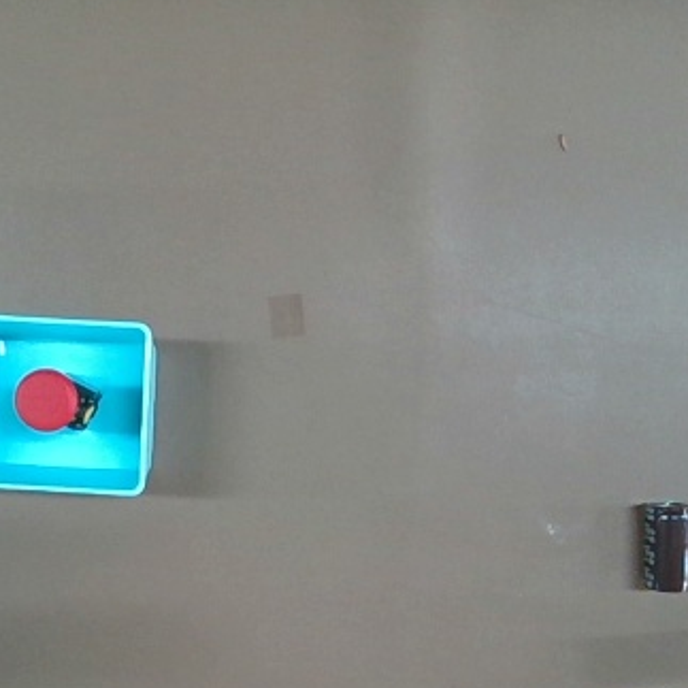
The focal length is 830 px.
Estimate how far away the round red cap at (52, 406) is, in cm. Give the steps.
True span ≈ 3.9 cm
Edge pixels: (24, 378), (69, 423)
Apparent span = √((69 - 24)² + (423 - 378)²) = 64 px
Depth = focal length × true span / apparent span = 830 × 3.9 / 64 = 50.6 cm
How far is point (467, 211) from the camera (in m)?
0.581
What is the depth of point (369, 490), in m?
0.593
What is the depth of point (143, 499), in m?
0.590
